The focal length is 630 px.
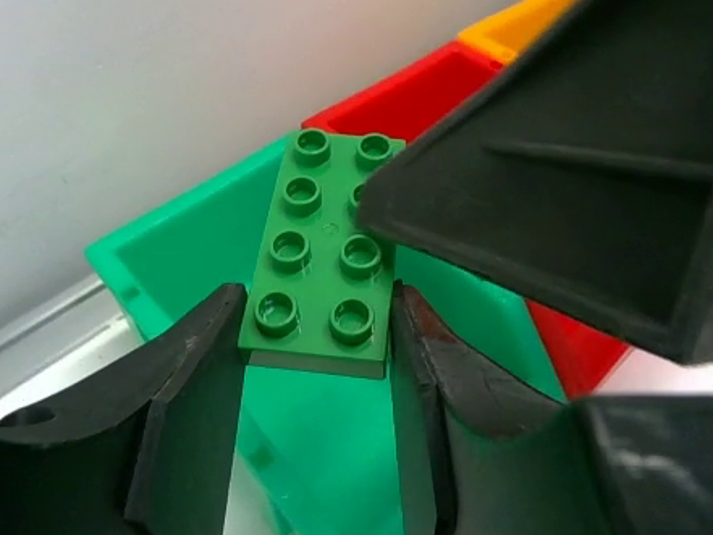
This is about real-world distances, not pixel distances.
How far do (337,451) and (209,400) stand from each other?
0.190 meters

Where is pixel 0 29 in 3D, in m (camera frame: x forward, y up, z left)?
(0.278, 0.109, 0.164)

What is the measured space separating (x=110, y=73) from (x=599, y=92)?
29.3 centimetres

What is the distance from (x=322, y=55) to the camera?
1.407 ft

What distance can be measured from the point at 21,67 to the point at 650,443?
333mm

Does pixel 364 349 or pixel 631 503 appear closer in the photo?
pixel 631 503

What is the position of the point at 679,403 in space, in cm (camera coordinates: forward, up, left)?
(3.5, -0.7, -1.7)

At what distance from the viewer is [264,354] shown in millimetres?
133

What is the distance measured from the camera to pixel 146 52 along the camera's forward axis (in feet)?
1.103

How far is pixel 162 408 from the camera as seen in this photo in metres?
0.082

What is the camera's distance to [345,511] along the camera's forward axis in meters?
0.273

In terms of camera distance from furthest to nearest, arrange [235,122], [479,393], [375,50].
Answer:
[375,50] → [235,122] → [479,393]

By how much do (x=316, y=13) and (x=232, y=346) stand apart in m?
0.329

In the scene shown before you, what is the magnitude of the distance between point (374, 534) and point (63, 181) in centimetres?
24.6

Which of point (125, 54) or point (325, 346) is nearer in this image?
point (325, 346)

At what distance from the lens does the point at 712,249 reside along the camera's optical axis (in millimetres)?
79

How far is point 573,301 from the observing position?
0.098 meters

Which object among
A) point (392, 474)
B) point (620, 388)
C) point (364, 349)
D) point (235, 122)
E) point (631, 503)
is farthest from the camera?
point (235, 122)

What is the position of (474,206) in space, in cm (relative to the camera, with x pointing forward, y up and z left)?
(11.9, 1.2, -2.2)

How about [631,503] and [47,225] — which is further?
[47,225]

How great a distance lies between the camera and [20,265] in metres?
0.354

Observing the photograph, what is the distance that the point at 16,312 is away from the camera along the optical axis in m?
0.369

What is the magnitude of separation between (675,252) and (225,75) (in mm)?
336
